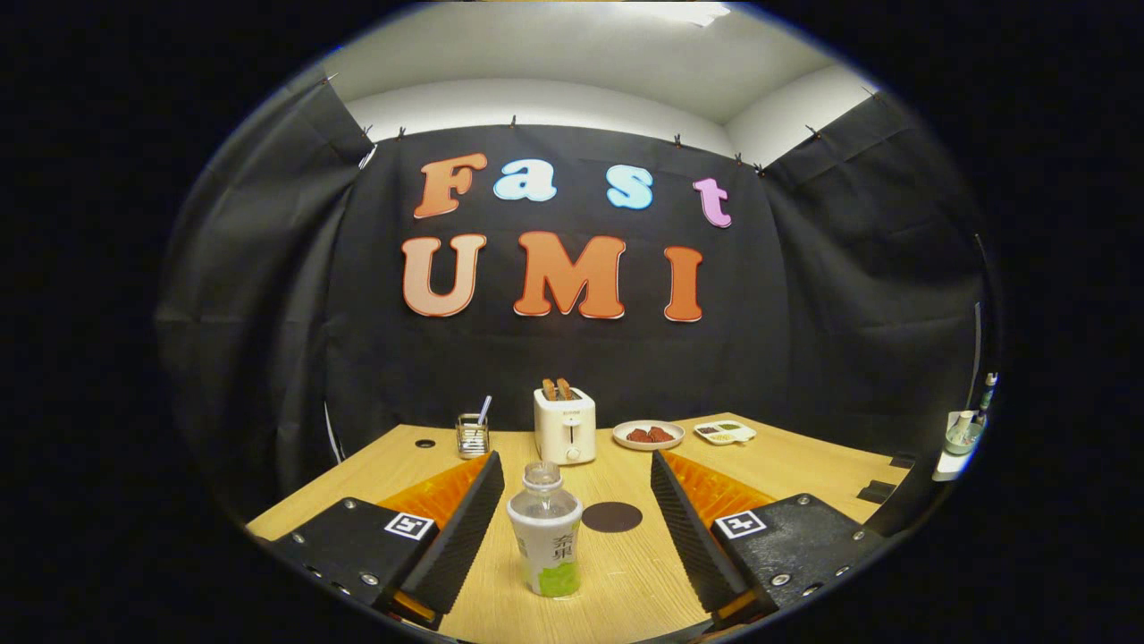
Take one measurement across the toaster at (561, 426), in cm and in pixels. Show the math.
True size ≈ 12.4 cm
Endpoints: (534, 427), (595, 425)
Size in the image = √((595 - 534)² + (427 - 425)²) = 61 px
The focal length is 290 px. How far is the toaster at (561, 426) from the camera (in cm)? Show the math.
Distance = focal length × true size / size in the image = 290 × 12.4 / 61 = 59.0 cm
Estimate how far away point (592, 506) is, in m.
0.38
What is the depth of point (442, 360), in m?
0.81
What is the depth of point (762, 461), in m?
0.48
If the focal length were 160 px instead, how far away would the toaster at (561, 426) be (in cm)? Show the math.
Distance = focal length × true size / size in the image = 160 × 12.4 / 61 = 32.5 cm
